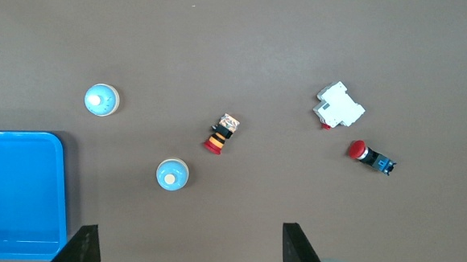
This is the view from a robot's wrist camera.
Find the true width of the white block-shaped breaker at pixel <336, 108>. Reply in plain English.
6.8 centimeters, roughly.
